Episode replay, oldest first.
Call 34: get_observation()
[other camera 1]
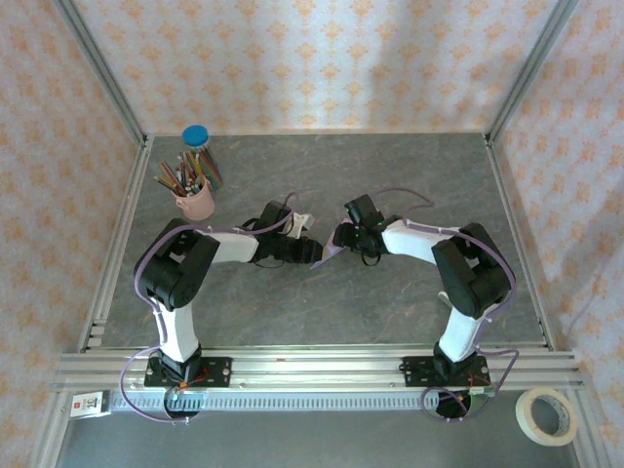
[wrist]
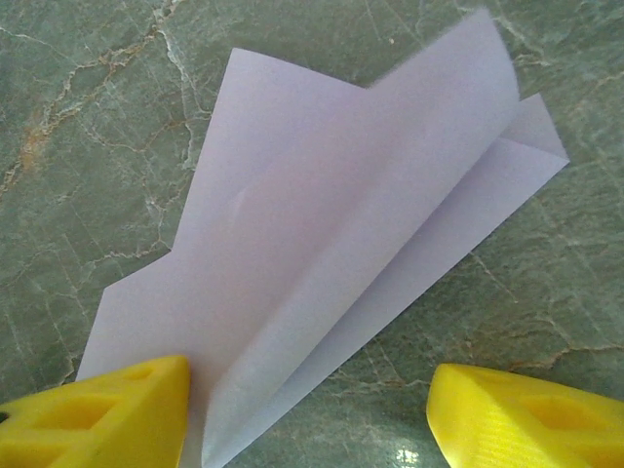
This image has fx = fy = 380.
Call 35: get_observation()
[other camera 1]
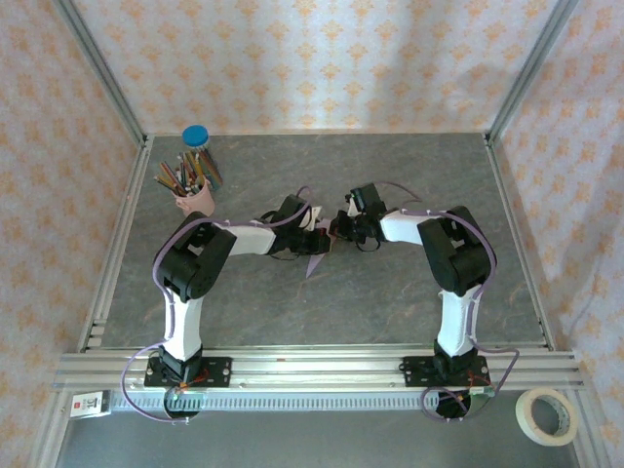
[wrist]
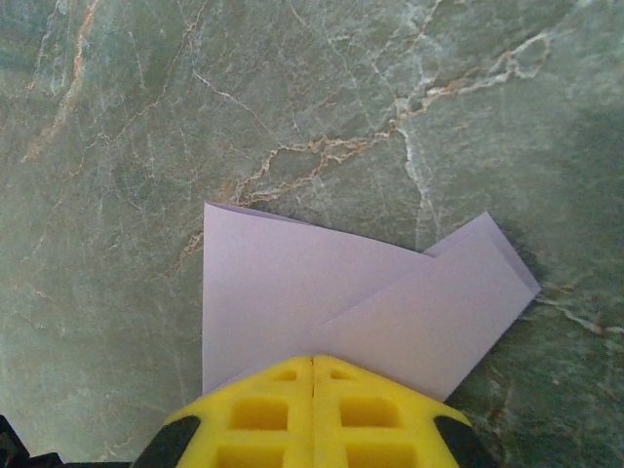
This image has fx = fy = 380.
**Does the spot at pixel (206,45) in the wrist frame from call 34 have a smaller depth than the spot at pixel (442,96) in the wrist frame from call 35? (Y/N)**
N.

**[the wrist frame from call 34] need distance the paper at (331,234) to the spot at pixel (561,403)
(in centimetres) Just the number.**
5.6

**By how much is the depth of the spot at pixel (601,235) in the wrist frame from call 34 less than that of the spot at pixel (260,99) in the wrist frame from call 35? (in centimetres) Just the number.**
2.1

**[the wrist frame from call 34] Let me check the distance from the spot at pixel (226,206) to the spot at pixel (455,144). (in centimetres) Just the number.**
5.9

